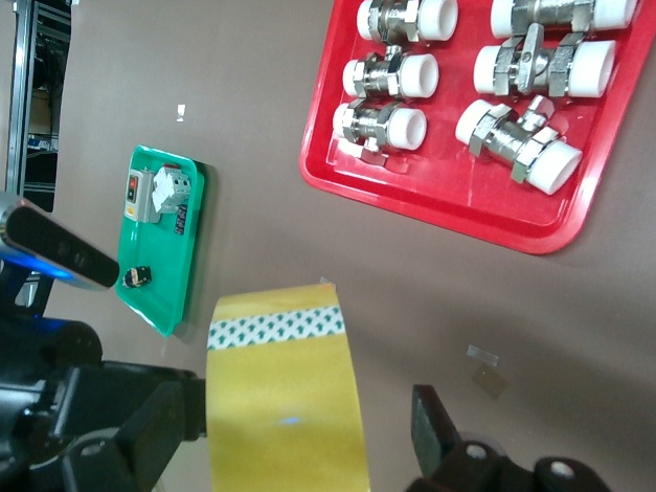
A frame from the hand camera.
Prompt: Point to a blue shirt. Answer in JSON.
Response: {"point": null}

